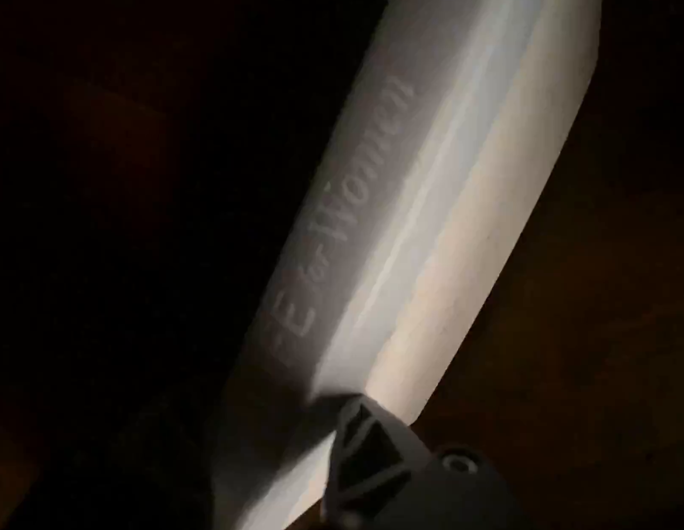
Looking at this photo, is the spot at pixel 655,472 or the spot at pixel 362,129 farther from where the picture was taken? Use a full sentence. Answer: In terms of distance to the camera, between the spot at pixel 655,472 and the spot at pixel 362,129 the larger belongs to the spot at pixel 655,472.
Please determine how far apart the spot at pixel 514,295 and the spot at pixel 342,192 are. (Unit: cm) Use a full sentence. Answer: The segment joining the spot at pixel 514,295 and the spot at pixel 342,192 has a length of 21.2cm.
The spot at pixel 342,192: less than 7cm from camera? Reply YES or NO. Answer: NO
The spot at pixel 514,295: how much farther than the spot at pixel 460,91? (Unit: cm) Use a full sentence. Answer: The distance from the camera to the spot at pixel 514,295 exceeds that to the spot at pixel 460,91 by 18.4cm.
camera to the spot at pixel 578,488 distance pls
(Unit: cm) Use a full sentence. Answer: The estimated depth of the spot at pixel 578,488 from the camera is 23.7cm.
